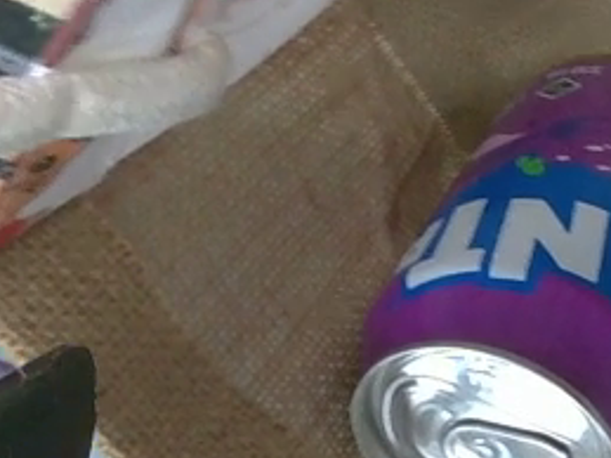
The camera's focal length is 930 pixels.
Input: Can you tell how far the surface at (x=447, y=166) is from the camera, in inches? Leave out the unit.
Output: 10.4
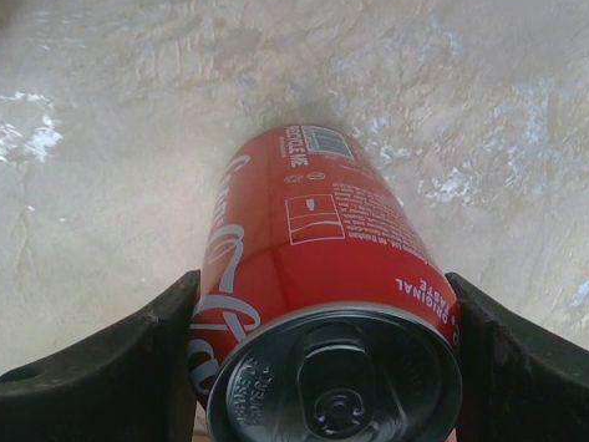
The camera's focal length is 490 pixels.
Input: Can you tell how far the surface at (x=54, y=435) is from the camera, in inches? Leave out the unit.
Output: 2.7
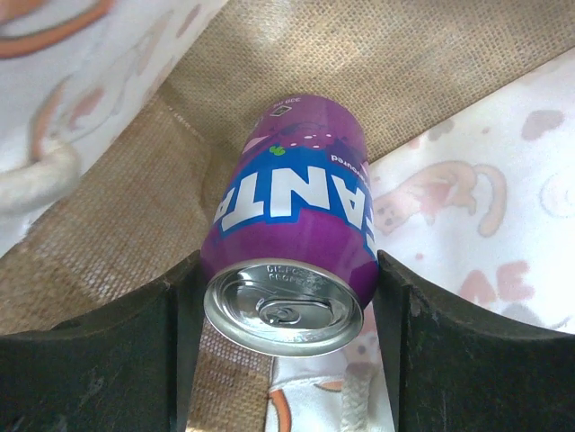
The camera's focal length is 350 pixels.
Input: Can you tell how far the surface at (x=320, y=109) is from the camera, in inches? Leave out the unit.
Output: 6.8
